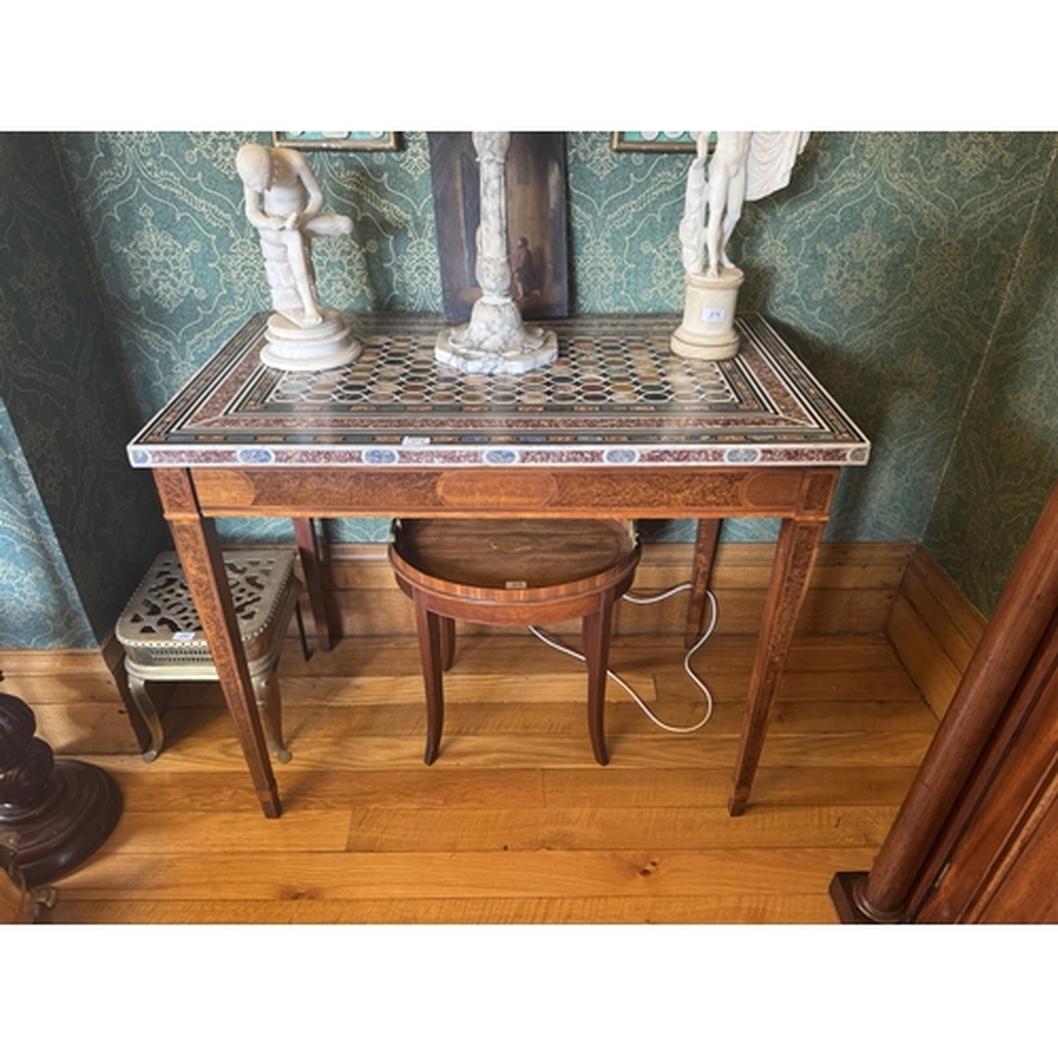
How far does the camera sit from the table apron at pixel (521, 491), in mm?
1325
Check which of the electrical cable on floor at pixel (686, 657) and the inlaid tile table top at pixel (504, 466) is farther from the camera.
electrical cable on floor
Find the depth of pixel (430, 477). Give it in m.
1.315
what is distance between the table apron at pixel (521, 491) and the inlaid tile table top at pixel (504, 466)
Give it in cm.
5.0
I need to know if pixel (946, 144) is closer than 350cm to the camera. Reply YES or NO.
YES.
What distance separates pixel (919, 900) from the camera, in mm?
1406
